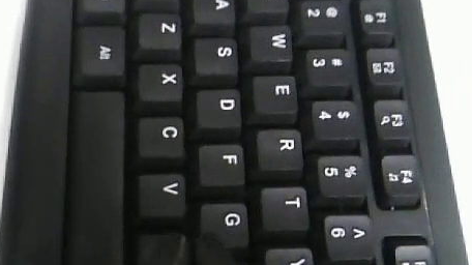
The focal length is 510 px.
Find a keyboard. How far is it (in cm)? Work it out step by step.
Location: (225, 83)
Edges: (10, 150), (451, 177)
Apparent span = sqrt((451 - 10)^2 + (177 - 150)^2) = 442 px
True span ≈ 14.5 cm
Depth = focal length * true span / apparent span = 510 * 14.5 / 442 = 16.7 cm
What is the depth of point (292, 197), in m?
0.161
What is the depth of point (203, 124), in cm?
16.6
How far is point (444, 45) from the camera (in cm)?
20.3
